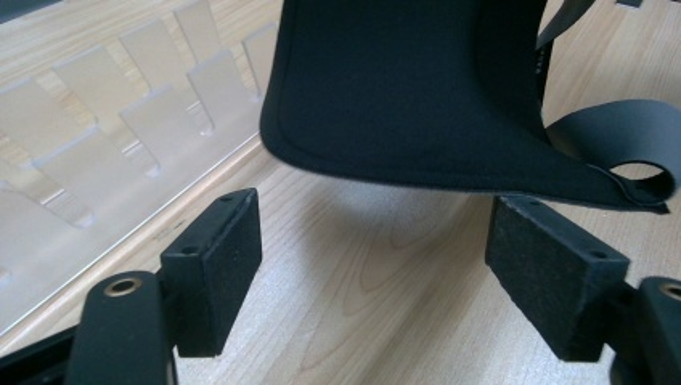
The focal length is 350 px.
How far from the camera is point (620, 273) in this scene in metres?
0.071

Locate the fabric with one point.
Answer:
[402, 89]

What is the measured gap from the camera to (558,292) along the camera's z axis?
81 millimetres

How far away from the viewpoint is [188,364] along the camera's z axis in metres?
0.170

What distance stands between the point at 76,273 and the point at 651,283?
0.232 metres

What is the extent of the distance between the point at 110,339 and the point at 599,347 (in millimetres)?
98

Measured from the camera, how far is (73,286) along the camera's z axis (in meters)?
0.177

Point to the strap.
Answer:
[635,145]

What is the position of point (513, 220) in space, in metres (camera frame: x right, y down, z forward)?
(0.047, 0.008, 0.095)

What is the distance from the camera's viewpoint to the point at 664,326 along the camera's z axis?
56mm

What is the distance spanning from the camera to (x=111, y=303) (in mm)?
60

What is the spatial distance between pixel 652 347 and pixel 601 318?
0.066ft

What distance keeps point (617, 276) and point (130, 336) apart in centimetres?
9.2

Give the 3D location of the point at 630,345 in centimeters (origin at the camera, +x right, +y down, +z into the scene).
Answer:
(5.6, 2.9, 6.7)

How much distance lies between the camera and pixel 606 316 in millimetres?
74

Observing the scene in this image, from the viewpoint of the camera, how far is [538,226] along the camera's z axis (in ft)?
0.282
